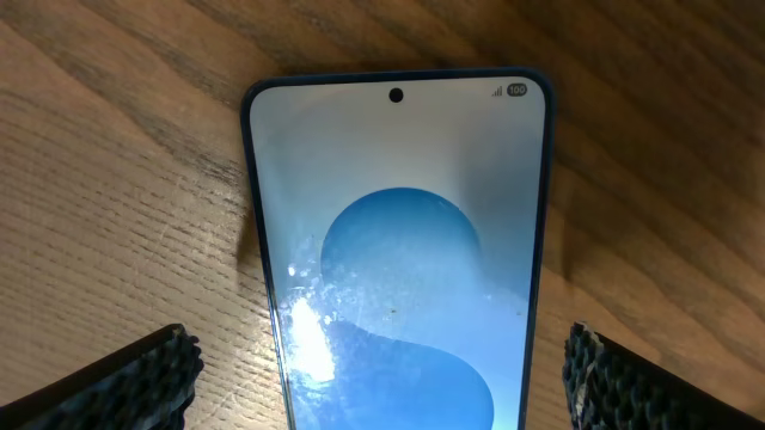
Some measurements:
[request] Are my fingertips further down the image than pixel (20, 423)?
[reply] No.
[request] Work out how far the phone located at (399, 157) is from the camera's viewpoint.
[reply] Approximately 99 mm.
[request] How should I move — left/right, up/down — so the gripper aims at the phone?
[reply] 5 mm right, 42 mm up.
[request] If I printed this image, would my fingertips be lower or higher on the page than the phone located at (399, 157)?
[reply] Lower.
